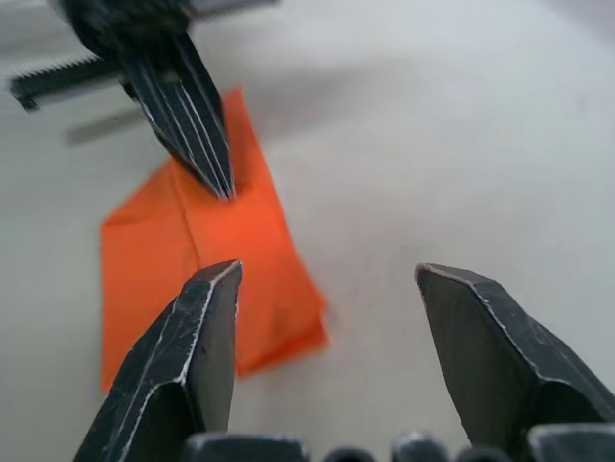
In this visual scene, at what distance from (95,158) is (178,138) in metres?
0.052

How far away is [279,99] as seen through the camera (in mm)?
190

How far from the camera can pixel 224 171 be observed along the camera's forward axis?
0.516ft

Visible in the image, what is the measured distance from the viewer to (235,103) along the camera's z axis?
0.190 meters

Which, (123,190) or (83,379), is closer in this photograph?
(83,379)

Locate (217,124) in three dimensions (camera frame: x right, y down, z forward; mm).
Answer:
(-37, -44, 157)

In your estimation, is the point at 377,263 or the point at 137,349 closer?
the point at 137,349

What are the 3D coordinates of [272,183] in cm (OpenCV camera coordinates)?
(-1.5, -2.0, 16.4)

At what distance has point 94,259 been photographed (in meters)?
0.146

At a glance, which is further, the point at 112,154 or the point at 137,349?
the point at 112,154

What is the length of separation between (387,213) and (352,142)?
4.1 cm

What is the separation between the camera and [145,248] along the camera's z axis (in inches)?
5.83

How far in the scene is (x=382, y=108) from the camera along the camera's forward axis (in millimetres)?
186

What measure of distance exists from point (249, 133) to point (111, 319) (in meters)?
0.099

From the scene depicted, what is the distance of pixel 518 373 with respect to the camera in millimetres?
62

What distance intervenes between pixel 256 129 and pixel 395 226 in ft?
0.264

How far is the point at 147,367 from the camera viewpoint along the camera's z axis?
6.1 centimetres
